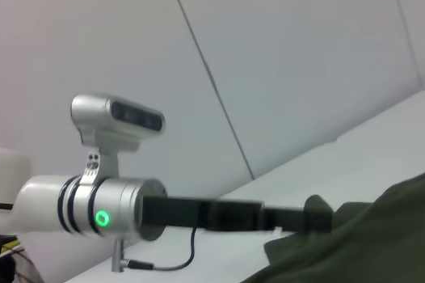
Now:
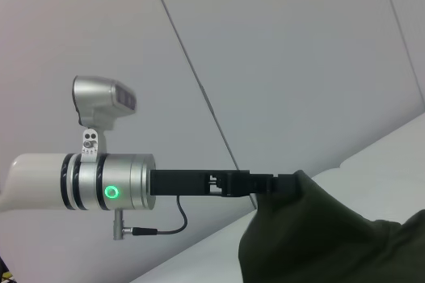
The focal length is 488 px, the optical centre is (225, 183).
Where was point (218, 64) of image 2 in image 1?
[220, 35]
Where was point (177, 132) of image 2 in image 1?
[178, 102]
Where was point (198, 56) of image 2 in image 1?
[200, 27]
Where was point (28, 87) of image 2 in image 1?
[33, 53]
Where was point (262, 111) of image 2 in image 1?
[261, 84]
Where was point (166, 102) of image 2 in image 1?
[168, 72]
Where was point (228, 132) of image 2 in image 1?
[228, 103]
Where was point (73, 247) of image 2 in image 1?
hidden
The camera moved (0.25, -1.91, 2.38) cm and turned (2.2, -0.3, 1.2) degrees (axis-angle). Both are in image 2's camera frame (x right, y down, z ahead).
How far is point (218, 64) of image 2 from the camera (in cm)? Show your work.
In image 1: (220, 35)
Lens distortion: small
Corrected for the turn = (220, 35) rotated by (-2.2, 0.3, -1.2) degrees = (220, 55)
Parallax in y = 55 − 64 = -9 px, too small to triangulate
Estimated depth ≈ 79.6 cm
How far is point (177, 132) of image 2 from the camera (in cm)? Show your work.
In image 1: (178, 102)
Lens distortion: small
Corrected for the turn = (178, 102) rotated by (-2.2, 0.3, -1.2) degrees = (179, 122)
Parallax in y = 122 − 132 = -10 px
Pixels from centre = 122 − 183 = -61 px
Depth = (focal length × move down − pixels from centre × move ahead) / parallax = (488 × (-1.91) − (-61) × 2.38) / (-10) = (-932.08 − (-145.18)) / (-10) = -786.9 / (-10) = 78.7 cm
